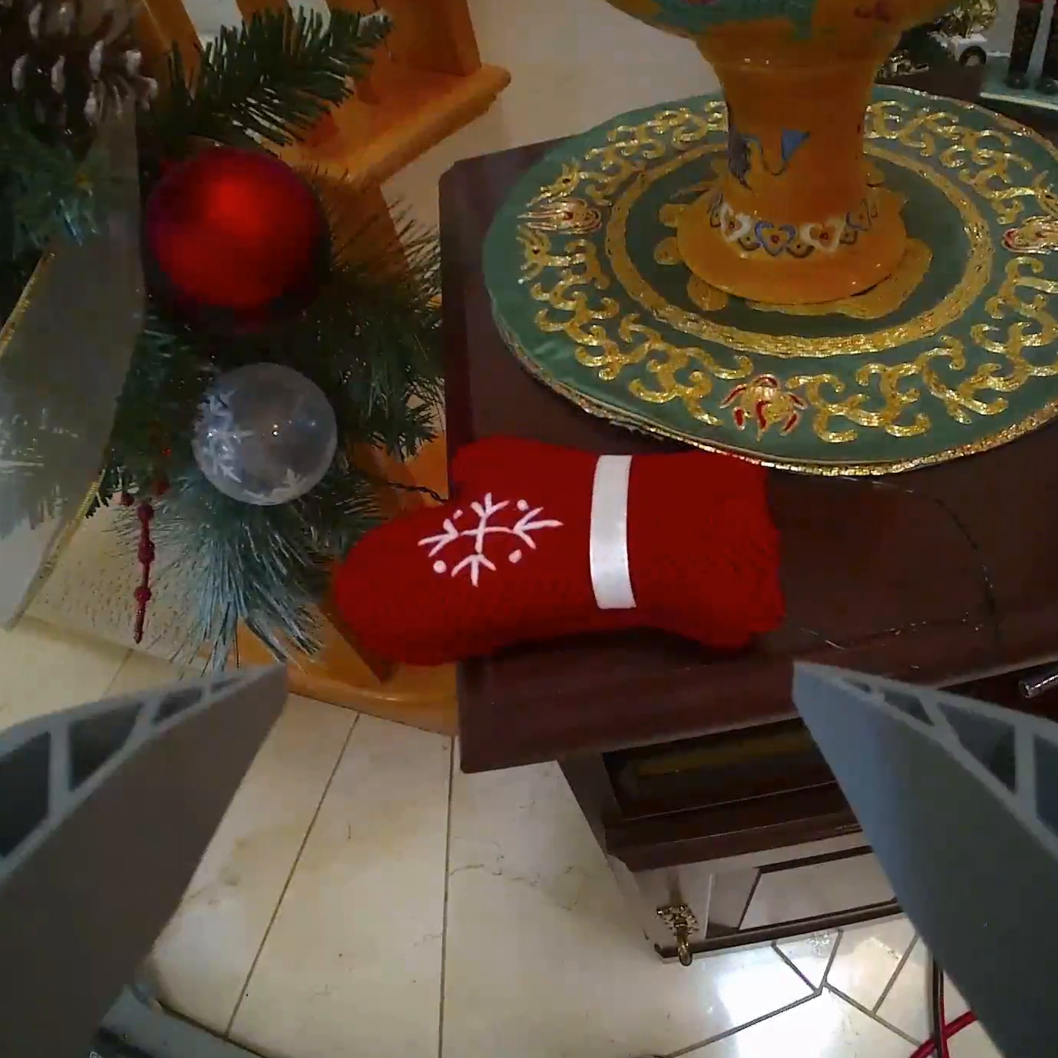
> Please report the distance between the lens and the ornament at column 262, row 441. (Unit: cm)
Around 38.6 centimetres.
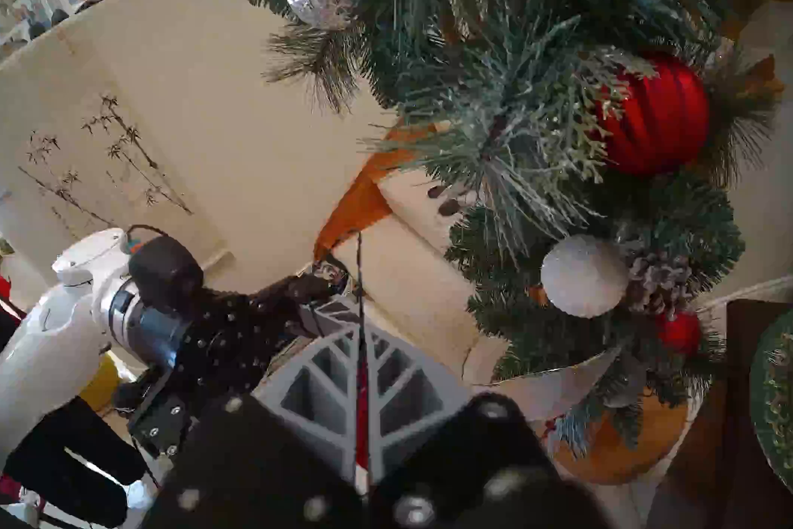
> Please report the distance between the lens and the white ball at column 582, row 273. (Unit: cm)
Around 26.8 centimetres.
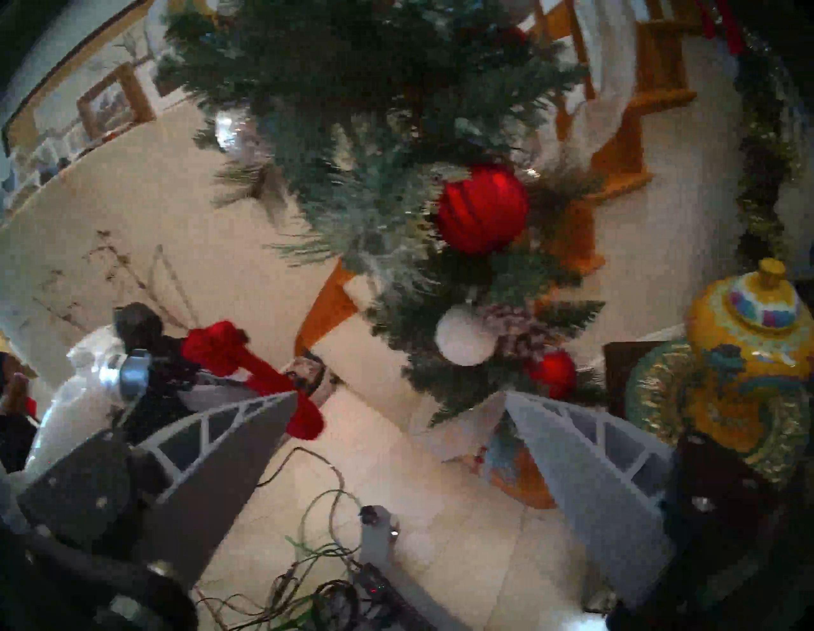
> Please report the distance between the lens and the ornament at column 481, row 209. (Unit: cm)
Around 22.9 centimetres.
